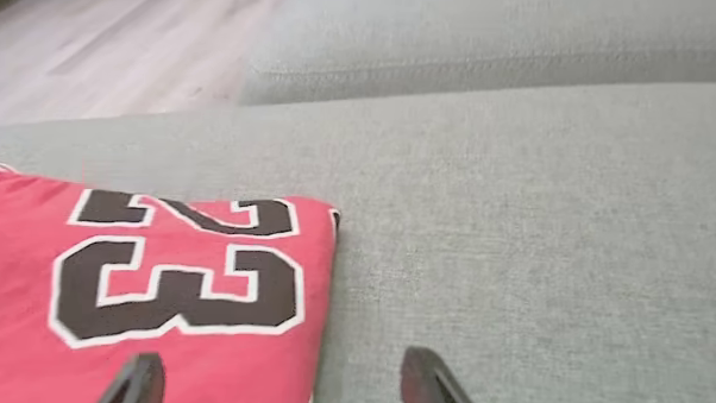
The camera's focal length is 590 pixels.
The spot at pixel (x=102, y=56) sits 1760 mm from the camera.
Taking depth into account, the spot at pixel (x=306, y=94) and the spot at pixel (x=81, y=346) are 411 mm apart.
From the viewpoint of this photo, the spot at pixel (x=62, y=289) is 174 mm away.
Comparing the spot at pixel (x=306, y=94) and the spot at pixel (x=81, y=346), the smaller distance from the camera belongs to the spot at pixel (x=81, y=346).
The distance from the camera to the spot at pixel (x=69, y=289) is 173 mm.
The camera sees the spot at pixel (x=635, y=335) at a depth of 191 mm.
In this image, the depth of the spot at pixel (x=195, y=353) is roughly 156 mm.
